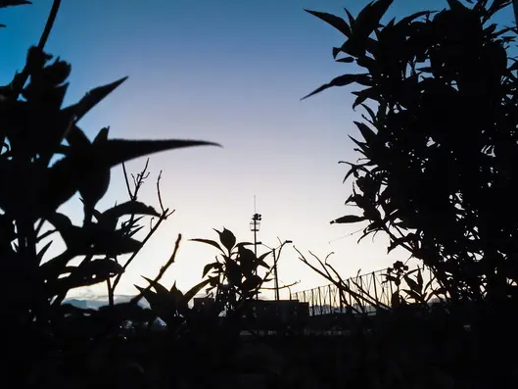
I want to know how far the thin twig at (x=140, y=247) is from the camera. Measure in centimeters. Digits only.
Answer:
75
